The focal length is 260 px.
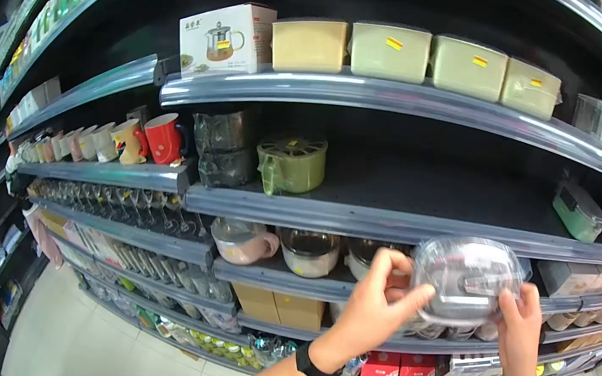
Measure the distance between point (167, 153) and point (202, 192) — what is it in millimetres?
139

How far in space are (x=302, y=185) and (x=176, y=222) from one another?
19.67 inches

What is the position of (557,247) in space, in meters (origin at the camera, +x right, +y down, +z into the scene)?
(0.585, 0.122, 0.369)

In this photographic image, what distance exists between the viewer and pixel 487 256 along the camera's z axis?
0.852ft

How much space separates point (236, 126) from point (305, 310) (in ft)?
1.805

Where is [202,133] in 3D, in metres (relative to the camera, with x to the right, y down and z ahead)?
(-0.193, -0.108, 0.476)

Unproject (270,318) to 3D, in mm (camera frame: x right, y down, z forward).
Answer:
(-118, 434, 803)

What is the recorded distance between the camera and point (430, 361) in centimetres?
91.5

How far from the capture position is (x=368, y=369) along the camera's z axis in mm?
963

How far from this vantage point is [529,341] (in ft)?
0.627

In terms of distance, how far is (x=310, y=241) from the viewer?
64.9cm

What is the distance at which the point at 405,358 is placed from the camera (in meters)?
0.964

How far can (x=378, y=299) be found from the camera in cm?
26.3

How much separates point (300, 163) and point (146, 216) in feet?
2.047

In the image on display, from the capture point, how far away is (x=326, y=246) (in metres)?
0.642

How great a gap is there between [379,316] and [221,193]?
40.2 cm

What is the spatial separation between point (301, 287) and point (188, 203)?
1.127 feet

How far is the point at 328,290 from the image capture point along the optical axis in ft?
1.980
